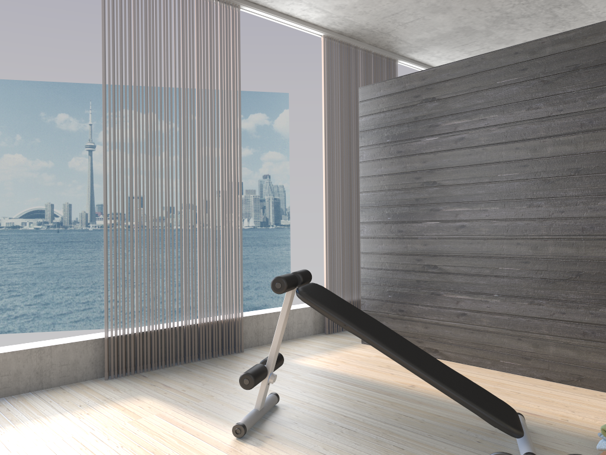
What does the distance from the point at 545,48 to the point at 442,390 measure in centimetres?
228

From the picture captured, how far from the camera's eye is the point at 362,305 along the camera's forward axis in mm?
4385

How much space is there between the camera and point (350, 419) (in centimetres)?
265

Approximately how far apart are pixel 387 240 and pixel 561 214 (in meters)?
1.35

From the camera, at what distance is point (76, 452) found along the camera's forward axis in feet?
7.50

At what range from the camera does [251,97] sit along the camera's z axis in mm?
33552

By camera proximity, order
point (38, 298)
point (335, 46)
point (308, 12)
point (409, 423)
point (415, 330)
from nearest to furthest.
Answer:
1. point (409, 423)
2. point (415, 330)
3. point (308, 12)
4. point (335, 46)
5. point (38, 298)

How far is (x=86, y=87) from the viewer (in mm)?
31330

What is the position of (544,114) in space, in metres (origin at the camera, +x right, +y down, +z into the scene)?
(1.51, -0.71, 3.28)

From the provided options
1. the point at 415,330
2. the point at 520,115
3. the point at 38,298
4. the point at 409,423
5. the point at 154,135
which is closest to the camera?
the point at 409,423

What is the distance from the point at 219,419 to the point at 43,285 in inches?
1254

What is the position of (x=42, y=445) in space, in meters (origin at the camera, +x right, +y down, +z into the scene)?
(-1.18, 0.98, 2.37)

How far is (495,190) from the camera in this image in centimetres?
352

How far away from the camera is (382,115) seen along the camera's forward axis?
422 centimetres

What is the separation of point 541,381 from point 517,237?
0.91m

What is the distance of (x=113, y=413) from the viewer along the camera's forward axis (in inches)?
109

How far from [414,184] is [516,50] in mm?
1145

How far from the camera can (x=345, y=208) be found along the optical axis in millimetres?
4961

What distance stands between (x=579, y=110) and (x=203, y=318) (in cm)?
285

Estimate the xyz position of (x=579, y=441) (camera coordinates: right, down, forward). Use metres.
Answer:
(1.23, 0.96, 2.35)

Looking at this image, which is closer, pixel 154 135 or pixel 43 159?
pixel 154 135

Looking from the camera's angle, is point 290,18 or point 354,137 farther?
point 354,137
